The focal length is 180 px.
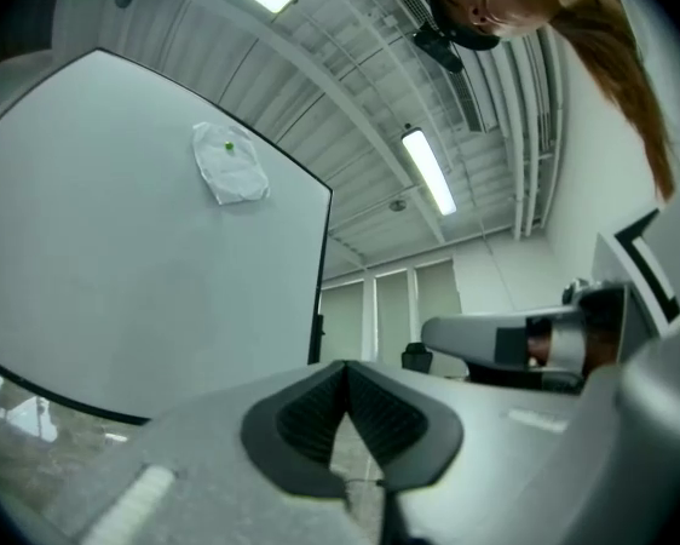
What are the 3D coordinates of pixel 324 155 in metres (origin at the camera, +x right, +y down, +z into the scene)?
(-0.149, -1.175, 1.647)

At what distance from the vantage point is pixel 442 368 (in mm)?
2349

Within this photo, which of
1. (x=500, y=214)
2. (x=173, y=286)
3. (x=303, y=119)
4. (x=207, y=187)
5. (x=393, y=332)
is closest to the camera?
(x=173, y=286)

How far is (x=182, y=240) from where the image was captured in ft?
0.94

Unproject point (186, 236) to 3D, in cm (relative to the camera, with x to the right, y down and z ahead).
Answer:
(-30.4, -7.1, 29.6)

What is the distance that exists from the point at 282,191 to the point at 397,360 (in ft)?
9.94

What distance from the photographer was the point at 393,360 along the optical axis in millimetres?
2806

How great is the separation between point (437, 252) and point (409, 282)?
0.71 meters

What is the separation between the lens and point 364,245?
10.551ft

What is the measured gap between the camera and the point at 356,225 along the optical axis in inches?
106.64

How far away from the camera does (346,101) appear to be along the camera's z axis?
1.03m

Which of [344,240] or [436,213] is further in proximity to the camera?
[344,240]

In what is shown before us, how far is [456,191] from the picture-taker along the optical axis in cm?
189.0

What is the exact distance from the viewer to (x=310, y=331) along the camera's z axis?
46.8 centimetres

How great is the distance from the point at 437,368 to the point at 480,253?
1.88 meters

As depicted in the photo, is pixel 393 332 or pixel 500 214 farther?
pixel 393 332

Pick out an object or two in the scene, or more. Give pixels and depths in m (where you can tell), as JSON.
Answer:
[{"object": "whiteboard", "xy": [124, 256]}, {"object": "white cloth", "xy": [230, 165], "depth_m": 0.396}]

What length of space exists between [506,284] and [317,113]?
306.7 centimetres
